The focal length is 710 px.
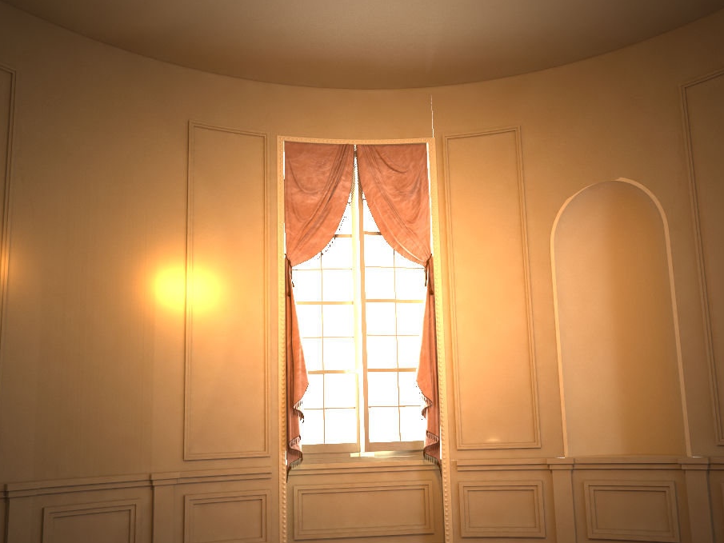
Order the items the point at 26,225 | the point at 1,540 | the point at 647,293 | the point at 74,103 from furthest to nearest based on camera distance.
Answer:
1. the point at 647,293
2. the point at 74,103
3. the point at 26,225
4. the point at 1,540

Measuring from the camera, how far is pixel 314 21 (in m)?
5.58

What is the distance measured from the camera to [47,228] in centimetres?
523

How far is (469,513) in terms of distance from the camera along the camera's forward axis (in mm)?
5772

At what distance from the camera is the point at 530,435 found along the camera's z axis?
227 inches

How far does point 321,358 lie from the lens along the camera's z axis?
6.29 metres

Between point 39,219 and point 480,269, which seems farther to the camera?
point 480,269

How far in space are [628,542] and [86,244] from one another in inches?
185

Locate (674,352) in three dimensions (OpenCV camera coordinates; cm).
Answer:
(250, 65, 557)

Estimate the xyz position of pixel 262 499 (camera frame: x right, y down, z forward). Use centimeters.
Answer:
(-80, 184, 568)

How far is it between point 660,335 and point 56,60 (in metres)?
5.22

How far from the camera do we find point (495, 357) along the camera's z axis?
5989mm

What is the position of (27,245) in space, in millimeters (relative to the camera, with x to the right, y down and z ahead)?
(-2350, -176, 5099)

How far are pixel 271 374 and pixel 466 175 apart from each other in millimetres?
2457

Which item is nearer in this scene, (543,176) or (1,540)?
(1,540)

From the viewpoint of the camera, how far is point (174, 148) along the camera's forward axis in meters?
6.02

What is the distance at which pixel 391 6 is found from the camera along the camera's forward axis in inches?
213

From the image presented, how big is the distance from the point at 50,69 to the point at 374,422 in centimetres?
376

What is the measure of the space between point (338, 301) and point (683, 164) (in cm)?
308

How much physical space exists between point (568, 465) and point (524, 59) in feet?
11.3

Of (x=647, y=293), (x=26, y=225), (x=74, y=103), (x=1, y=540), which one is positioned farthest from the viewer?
(x=647, y=293)

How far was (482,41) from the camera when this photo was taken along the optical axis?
19.3 ft

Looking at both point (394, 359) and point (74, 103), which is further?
point (394, 359)
